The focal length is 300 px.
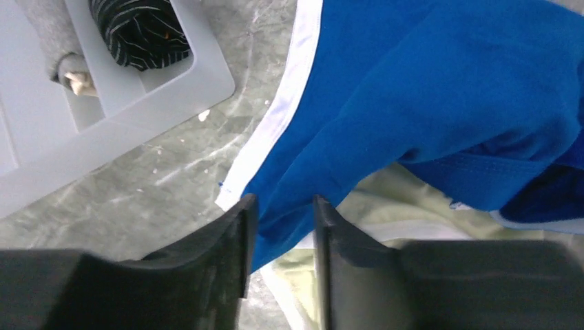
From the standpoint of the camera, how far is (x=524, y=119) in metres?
0.114

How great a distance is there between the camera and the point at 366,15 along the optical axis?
20.4 cm

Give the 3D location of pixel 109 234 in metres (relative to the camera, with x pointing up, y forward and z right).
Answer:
(-0.060, 0.248, -0.158)

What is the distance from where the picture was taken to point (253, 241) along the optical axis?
149 mm

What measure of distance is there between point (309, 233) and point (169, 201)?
0.398 feet

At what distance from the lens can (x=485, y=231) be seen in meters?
0.172

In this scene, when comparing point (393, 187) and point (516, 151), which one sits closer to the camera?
point (516, 151)

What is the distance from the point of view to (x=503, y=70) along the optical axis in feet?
0.392

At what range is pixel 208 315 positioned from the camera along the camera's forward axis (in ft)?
0.245

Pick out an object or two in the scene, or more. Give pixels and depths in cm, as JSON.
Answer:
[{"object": "grey roll", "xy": [58, 41], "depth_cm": 20.6}]

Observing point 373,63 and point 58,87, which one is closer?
point 373,63

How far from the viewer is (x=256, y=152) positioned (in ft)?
0.669

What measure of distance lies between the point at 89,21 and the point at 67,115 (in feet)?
0.310

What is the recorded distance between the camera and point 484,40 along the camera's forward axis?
0.128 m

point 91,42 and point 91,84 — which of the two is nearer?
point 91,42

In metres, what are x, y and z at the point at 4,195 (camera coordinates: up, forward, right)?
(-0.025, 0.232, -0.229)

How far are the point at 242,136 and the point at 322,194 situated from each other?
104 mm

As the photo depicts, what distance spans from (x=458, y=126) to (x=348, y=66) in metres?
0.104
